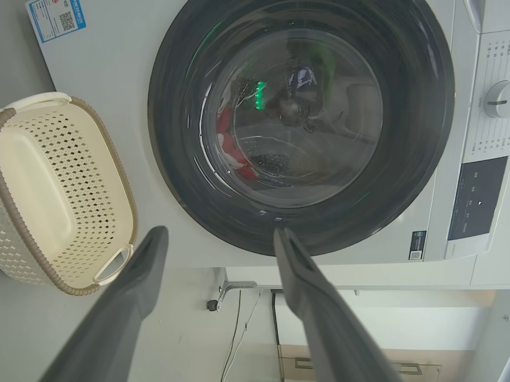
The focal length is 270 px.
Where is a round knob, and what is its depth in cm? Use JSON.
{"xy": [506, 99], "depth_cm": 36.3}
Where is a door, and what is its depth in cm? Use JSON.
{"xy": [400, 179], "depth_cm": 39.9}
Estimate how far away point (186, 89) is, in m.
0.40
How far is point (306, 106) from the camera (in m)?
0.44
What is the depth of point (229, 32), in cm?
38.2
